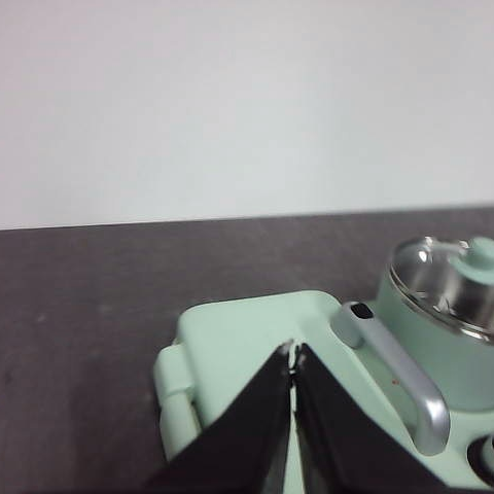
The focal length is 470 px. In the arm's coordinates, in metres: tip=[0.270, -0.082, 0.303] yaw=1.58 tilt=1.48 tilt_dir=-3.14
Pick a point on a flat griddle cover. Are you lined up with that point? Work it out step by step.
Flat griddle cover: at (254, 350)
Going straight down, the gripper lands: below the picture
Offset right in the picture ~ -0.013 m
Offset up in the picture ~ 0.224 m
Picture right, in the arm's axes = (cos(yaw), sin(yaw)) = (cos(1.58), sin(1.58)) = (-0.009, 1.000)
Picture up, in the arm's axes = (-sin(yaw), cos(yaw)) = (-1.000, -0.009)
Move = offset right * picture right + offset up * picture up = -0.013 * (-0.009, 1.000) + 0.224 * (-1.000, -0.009) = (-0.224, -0.015) m
Goal = tip + move = (0.270, -0.082) + (-0.224, -0.015) = (0.046, -0.097) m
Distance to move = sqrt((-0.224)**2 + (-0.015)**2) = 0.225 m
Lined up (within 0.02 m)? 0.225 >= 0.02, so no
